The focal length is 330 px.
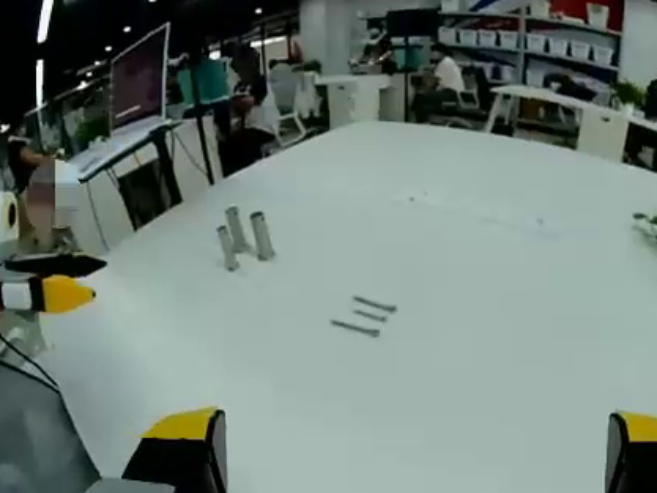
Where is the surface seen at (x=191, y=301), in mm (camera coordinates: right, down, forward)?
(-180, 67, 401)

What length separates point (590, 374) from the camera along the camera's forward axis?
0.711 ft

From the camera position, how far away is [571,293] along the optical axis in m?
0.308

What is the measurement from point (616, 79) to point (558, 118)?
4.331 ft

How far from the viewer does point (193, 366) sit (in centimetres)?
31.0

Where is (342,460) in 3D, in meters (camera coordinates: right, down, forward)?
(0.003, 0.157, 0.210)

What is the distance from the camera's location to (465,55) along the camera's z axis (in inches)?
175.77

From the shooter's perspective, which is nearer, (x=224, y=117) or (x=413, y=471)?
(x=413, y=471)

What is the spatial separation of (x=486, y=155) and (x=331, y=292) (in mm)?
610

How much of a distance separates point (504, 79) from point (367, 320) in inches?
213.53

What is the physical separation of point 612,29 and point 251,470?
571.4cm

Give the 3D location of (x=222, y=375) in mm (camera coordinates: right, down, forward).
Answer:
(-107, 121, 296)

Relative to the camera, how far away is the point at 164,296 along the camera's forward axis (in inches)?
16.50

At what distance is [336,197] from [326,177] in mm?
118

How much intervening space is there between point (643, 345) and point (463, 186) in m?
0.435

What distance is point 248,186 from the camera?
0.720 metres

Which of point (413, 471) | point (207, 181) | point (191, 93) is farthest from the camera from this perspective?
point (207, 181)

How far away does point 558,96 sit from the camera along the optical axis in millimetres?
2355

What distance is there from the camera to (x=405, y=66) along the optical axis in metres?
3.613

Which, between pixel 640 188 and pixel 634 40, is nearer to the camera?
pixel 640 188

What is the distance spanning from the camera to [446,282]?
1.193ft

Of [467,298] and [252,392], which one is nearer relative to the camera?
[252,392]

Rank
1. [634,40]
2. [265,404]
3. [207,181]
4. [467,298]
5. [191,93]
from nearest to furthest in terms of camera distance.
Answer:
[265,404]
[467,298]
[191,93]
[207,181]
[634,40]
